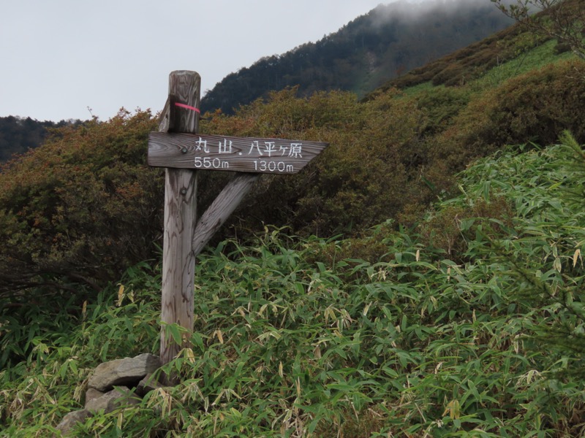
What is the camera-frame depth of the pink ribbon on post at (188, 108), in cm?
483.6
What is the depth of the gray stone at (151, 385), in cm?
444.9
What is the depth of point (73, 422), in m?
4.230
